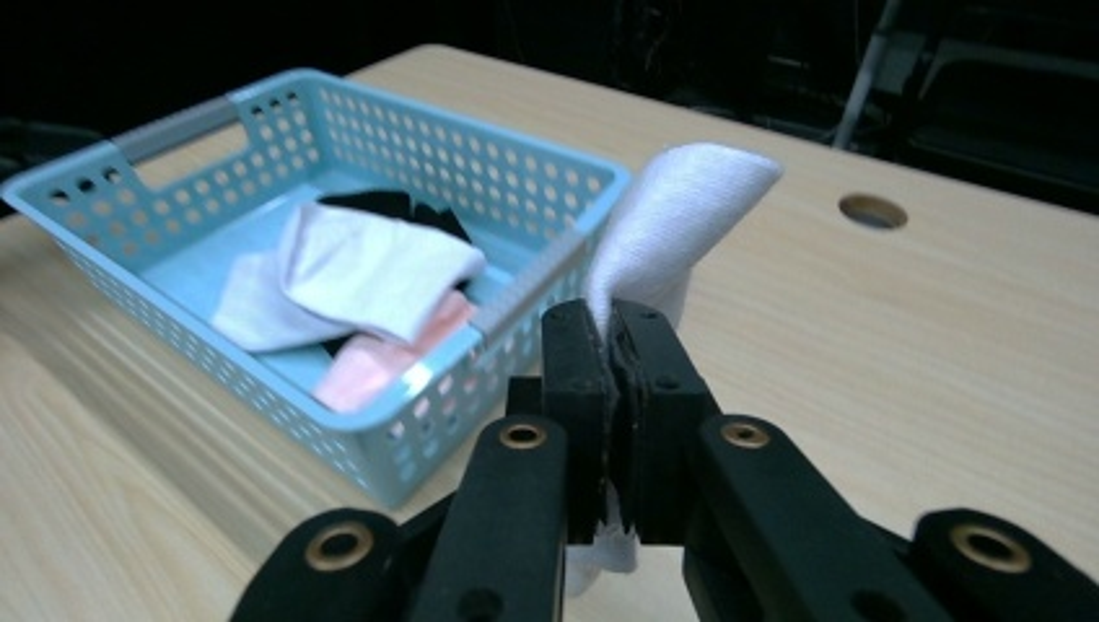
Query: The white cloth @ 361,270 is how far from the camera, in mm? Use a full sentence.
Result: The white cloth @ 361,270 sits 327mm from the camera.
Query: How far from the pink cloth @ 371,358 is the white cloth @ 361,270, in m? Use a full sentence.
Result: A string stretched from the white cloth @ 361,270 to the pink cloth @ 371,358 would measure 0.058m.
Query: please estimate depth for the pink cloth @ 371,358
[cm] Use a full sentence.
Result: The depth of the pink cloth @ 371,358 is 30.0cm.
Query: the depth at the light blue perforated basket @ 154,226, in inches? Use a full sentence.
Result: Relative to the camera, the light blue perforated basket @ 154,226 sits at a depth of 14.8in.
